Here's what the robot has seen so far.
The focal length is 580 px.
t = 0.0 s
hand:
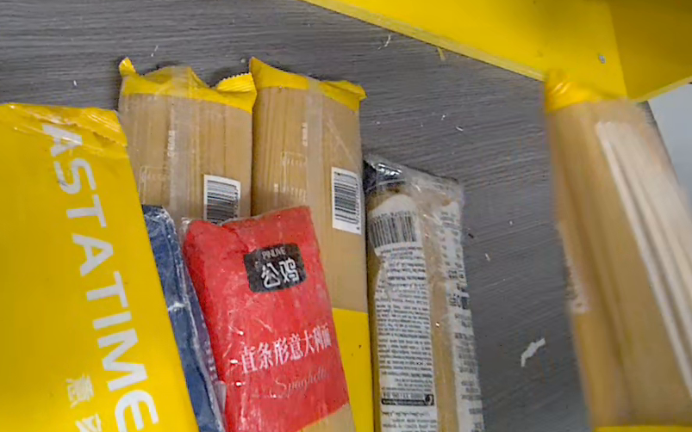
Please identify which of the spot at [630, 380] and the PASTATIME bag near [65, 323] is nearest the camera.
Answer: the PASTATIME bag near [65, 323]
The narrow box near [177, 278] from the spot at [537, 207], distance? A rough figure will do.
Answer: 367 mm
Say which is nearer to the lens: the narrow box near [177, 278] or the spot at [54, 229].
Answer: the spot at [54, 229]
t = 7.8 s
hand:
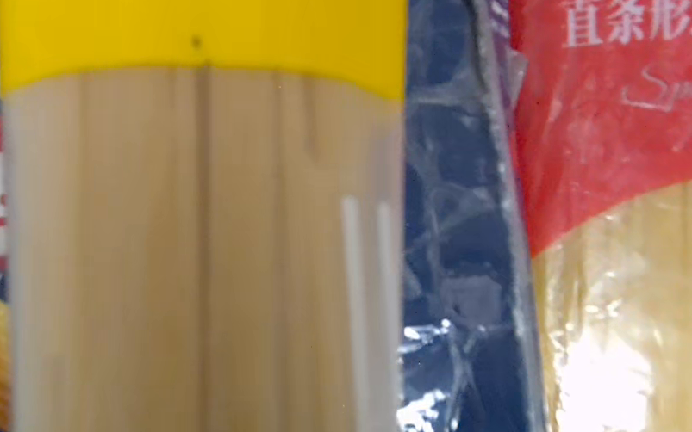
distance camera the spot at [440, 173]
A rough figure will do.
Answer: 120 mm
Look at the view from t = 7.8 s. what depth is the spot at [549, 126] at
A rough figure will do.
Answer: 154 mm
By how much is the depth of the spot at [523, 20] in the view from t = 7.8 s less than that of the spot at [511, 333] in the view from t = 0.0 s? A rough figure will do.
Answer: 330 mm
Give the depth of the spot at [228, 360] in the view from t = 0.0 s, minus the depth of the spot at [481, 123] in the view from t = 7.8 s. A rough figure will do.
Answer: 156 mm
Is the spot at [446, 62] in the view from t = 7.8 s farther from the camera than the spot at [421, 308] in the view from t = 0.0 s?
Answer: no
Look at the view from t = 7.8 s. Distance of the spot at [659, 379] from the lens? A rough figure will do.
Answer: 164 mm
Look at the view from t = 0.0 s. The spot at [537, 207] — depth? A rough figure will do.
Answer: 538 mm
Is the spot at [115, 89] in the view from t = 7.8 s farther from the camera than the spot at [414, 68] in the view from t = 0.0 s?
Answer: no
